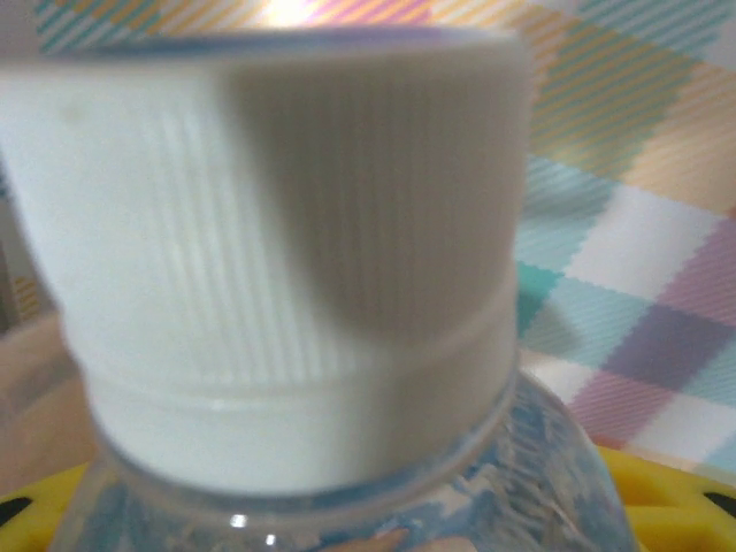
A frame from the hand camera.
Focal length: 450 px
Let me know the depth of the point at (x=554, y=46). 29.2 cm
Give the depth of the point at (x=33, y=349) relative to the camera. 24.6 cm
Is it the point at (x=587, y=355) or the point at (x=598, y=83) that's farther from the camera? The point at (x=587, y=355)
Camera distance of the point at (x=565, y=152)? 32.8 cm
